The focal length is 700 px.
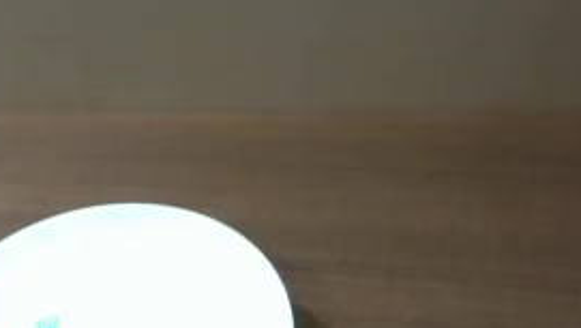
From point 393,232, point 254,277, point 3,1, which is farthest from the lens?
point 3,1

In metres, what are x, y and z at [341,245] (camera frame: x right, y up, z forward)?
(0.029, -0.050, 0.456)

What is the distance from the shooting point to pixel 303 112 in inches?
24.88

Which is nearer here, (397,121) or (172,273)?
(172,273)

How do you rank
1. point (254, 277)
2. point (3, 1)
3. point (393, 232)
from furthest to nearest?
1. point (3, 1)
2. point (393, 232)
3. point (254, 277)

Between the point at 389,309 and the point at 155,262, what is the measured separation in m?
0.129

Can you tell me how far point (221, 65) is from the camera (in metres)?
0.611

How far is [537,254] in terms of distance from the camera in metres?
0.452

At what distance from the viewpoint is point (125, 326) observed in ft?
1.184

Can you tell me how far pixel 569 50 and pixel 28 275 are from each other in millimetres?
456

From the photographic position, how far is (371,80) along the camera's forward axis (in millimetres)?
618

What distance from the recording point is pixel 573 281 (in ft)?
1.412

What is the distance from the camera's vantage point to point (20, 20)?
589mm

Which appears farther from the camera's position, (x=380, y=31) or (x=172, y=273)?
(x=380, y=31)

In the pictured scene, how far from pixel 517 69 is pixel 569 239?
192 millimetres

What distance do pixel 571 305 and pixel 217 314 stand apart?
188mm

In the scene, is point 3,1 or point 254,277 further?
point 3,1

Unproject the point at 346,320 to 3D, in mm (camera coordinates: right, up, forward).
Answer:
(27, -83, 393)

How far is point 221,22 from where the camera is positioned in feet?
1.942

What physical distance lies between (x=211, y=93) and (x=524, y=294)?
0.314 m

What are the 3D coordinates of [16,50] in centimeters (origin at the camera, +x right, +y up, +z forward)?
(-25.2, 10.5, 60.3)

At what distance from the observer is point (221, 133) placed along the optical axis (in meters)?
0.598

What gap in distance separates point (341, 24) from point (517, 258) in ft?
0.788
